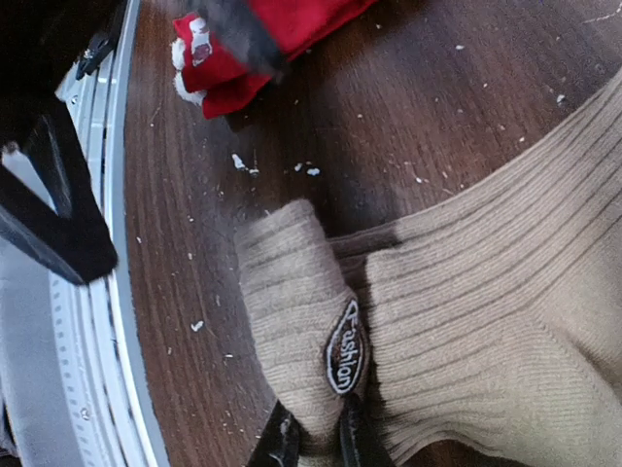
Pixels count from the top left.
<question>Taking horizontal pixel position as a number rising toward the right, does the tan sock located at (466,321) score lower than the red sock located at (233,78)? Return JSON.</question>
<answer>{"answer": "no"}</answer>
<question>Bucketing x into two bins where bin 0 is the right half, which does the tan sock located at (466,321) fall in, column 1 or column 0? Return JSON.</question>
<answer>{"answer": "column 0"}</answer>
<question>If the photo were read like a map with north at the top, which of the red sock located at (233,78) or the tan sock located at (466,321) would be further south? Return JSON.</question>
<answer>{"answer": "the tan sock"}</answer>
